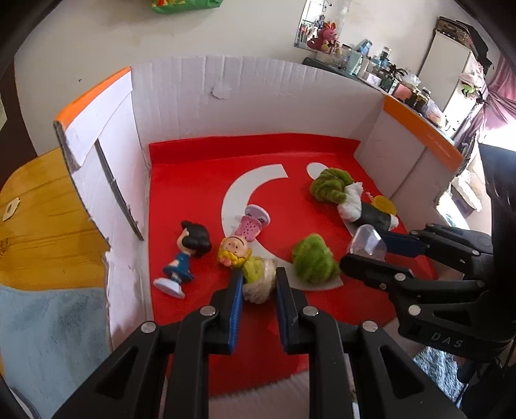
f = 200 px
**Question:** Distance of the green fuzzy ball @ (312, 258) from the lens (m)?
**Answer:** 0.119 m

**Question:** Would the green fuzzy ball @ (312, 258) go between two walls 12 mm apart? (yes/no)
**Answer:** No

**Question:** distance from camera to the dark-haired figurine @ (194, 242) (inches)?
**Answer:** 4.8 in

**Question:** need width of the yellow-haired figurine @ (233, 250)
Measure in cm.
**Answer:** 2.1 cm

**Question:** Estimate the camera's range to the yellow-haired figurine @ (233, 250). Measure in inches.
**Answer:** 4.9 in

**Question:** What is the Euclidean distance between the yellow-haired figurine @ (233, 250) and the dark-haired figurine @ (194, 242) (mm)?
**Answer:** 26 mm

